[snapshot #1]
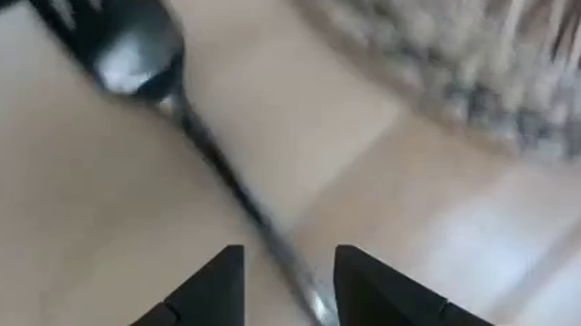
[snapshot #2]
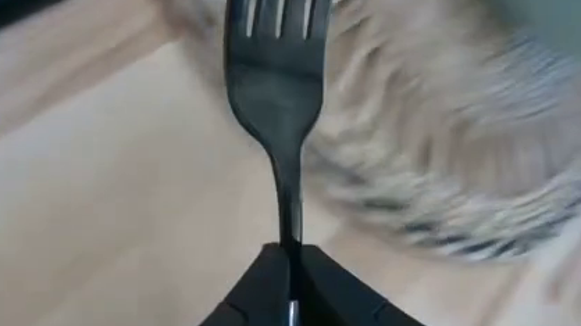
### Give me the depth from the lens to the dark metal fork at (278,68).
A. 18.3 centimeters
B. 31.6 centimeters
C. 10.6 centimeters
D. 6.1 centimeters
C

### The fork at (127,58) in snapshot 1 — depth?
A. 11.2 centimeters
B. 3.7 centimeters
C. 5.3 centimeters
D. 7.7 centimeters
A

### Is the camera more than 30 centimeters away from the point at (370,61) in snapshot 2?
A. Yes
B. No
B

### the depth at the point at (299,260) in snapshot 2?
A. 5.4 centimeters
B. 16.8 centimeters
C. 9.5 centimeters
C

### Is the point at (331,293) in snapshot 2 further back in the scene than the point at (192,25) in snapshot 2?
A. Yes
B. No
B

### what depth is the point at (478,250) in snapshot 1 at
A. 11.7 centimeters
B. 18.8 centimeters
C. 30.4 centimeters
B

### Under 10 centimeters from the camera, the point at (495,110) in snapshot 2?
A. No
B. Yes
A

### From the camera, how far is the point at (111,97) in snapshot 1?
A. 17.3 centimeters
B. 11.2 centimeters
B

